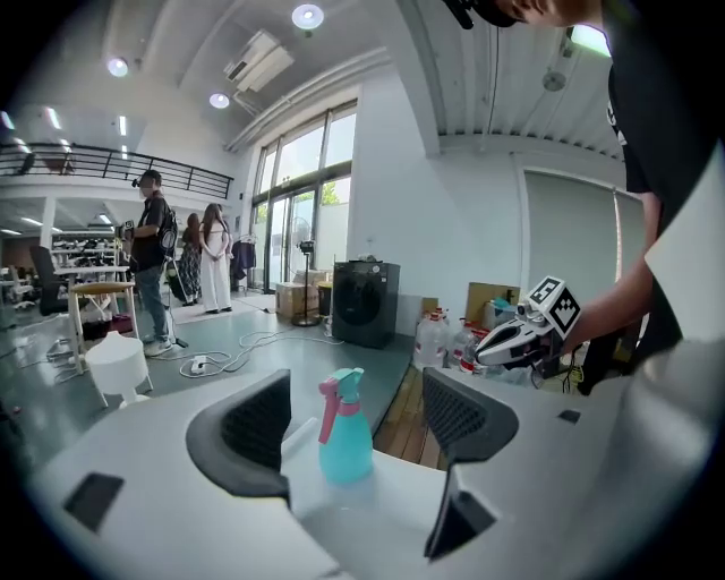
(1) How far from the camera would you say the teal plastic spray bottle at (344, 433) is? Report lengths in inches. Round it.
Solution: About 7 inches
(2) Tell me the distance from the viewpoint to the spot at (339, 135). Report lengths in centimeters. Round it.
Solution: About 299 centimeters
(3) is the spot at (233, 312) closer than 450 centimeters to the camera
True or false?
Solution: True
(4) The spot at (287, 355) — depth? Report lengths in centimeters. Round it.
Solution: About 147 centimeters
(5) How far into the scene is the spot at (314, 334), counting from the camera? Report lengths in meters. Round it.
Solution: About 2.01 meters
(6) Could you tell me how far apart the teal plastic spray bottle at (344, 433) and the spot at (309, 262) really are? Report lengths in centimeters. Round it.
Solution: About 346 centimeters
